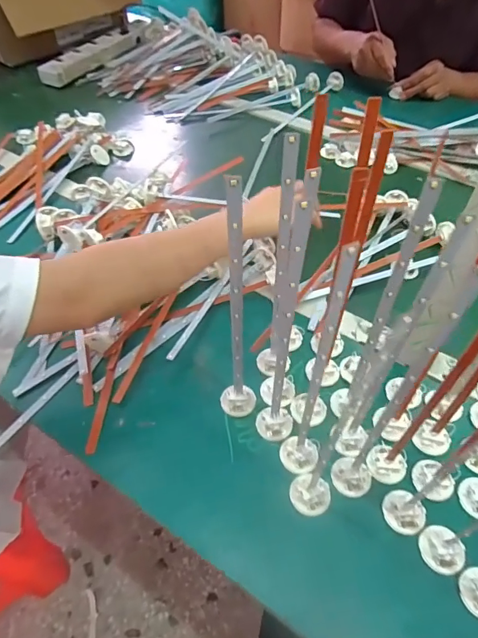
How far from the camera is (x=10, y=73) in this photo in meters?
1.021

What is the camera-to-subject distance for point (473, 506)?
0.402m

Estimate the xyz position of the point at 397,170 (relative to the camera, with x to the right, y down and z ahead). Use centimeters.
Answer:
(29.5, -27.6, 78.4)

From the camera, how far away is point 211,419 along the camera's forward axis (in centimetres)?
46.8

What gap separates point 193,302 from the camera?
0.577m

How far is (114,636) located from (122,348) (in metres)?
0.783

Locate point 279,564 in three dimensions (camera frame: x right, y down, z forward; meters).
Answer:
(0.037, 0.225, 0.384)

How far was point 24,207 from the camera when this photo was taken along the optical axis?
690 millimetres

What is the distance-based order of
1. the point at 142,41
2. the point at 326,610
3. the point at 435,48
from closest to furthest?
the point at 326,610
the point at 435,48
the point at 142,41

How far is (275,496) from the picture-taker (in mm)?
415

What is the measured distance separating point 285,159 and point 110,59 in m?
0.528

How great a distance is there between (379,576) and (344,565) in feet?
0.099

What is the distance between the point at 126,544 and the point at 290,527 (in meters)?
0.812

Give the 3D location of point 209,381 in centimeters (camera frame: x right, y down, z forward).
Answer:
(-3.5, 7.3, 49.6)

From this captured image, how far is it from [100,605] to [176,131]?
3.462 feet

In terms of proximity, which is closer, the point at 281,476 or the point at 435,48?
the point at 281,476

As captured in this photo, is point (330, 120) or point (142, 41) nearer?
point (330, 120)

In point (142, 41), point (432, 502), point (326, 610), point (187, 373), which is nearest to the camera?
point (326, 610)

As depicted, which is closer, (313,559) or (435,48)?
(313,559)

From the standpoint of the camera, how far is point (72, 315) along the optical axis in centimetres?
37.3

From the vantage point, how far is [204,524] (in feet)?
1.310

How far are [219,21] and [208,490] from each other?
2.268 meters

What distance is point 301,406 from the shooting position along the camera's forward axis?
458mm
